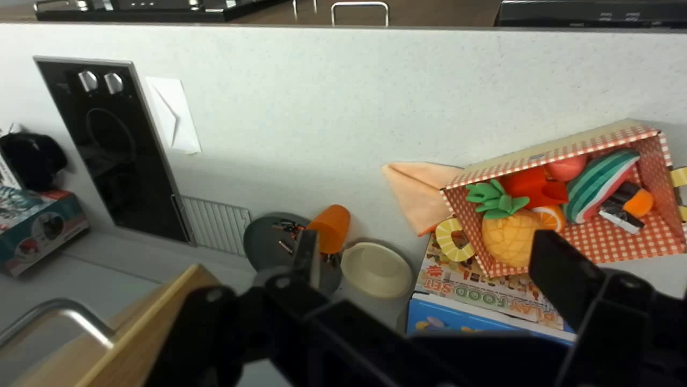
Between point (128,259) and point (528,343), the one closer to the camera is point (528,343).
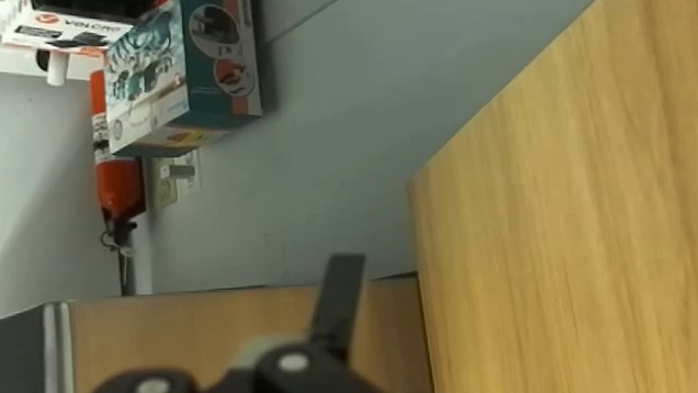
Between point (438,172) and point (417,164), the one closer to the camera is point (438,172).
